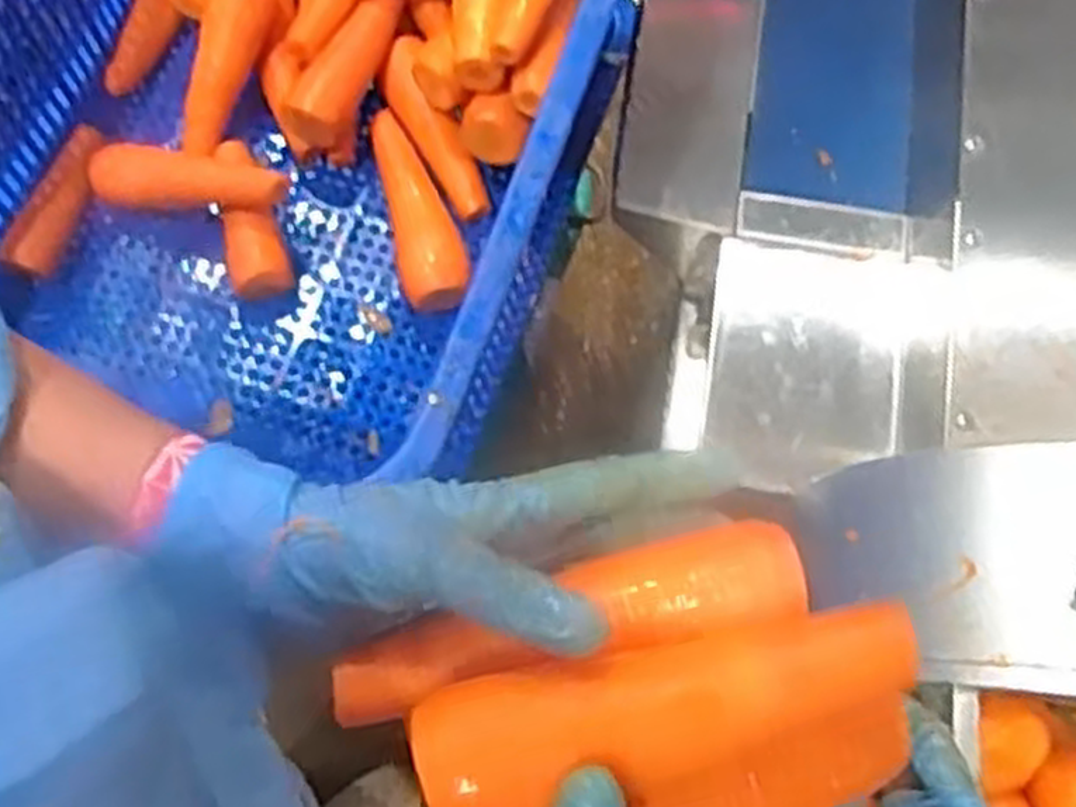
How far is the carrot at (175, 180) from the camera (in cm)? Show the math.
Edges: (86, 168), (286, 194)
Actual size: about 15.4 cm
Apparent size = sqrt((286 - 86)^2 + (194 - 168)^2) = 202 px
Focal length: about 1110 px
Depth = focal length * actual size / apparent size = 1110 * 15.4 / 202 = 84.6 cm
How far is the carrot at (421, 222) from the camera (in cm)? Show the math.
Edges: (387, 109), (427, 311)
Actual size: about 15.8 cm
Apparent size = sqrt((427 - 387)^2 + (311 - 109)^2) = 206 px
Depth = focal length * actual size / apparent size = 1110 * 15.8 / 206 = 85.1 cm
